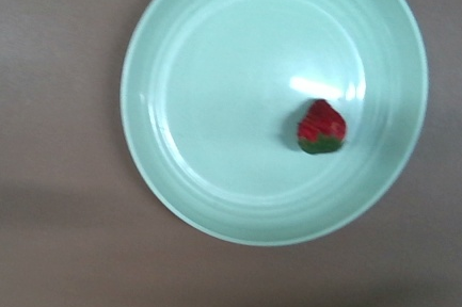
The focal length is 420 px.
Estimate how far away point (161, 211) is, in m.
0.310
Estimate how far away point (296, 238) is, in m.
0.290
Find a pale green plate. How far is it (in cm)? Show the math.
Pixel: (235, 113)
Edge pixels: (123, 73), (426, 107)
Apparent size = sqrt((426 - 123)^2 + (107 - 73)^2) = 305 px
Physical size: about 19.7 cm
Distance from the camera = focal length * physical size / apparent size = 420 * 19.7 / 305 = 27.1 cm
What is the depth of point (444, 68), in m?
0.288
